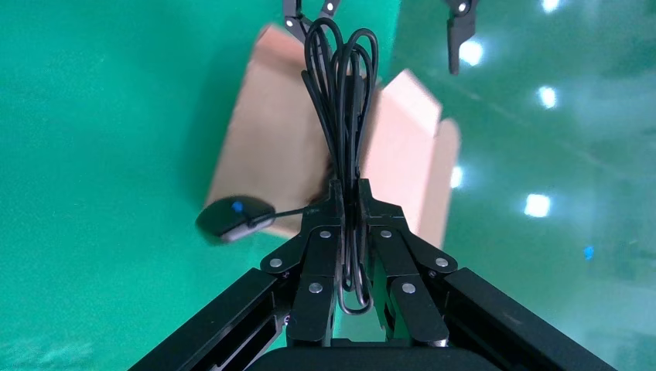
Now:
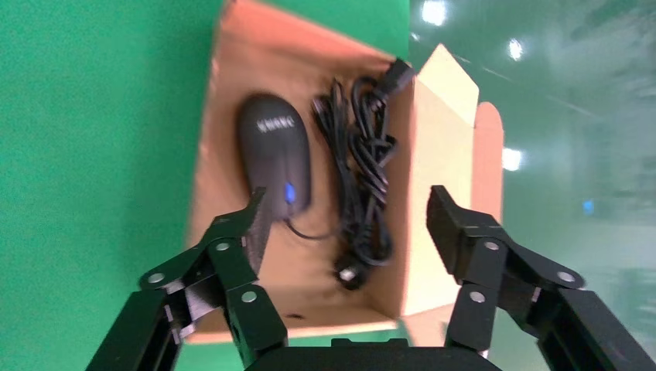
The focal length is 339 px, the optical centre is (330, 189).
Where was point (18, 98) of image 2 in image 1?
[143, 70]
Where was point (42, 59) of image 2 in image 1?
[158, 52]
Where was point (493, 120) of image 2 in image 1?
[451, 134]
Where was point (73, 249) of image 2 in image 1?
[155, 157]
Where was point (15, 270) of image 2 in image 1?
[126, 161]
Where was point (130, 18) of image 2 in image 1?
[206, 34]
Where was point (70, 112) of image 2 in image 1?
[166, 82]
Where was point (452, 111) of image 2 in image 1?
[412, 121]
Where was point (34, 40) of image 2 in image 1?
[156, 41]
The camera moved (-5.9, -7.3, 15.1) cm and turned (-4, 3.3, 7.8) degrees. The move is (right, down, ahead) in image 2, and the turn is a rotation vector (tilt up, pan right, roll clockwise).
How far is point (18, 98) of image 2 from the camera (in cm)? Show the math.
Match in image 1: (143, 70)
Lens distortion: small
Without the rotation = (143, 70) rotated by (4, -3.3, -7.8) degrees = (94, 68)
Parallax in x = 94 - 18 = 76 px
Pixels from centre = 94 - 330 = -236 px
Depth = (focal length * move right - pixels from centre * move ahead) / parallax = (339 * (-5.9) - (-236) * 15.1) / 76 = (-2000.1 - (-3563.6)) / 76 = 1563.5 / 76 = 20.6 cm
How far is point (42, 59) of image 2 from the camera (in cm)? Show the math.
Match in image 1: (158, 52)
Lens distortion: small
Without the rotation = (158, 52) rotated by (4, -3.3, -7.8) degrees = (107, 46)
Parallax in x = 107 - 42 = 65 px
Pixels from centre = 107 - 330 = -223 px
Depth = (focal length * move right - pixels from centre * move ahead) / parallax = (339 * (-5.9) - (-223) * 15.1) / 65 = (-2000.1 - (-3367.3)) / 65 = 1367.2 / 65 = 21.0 cm
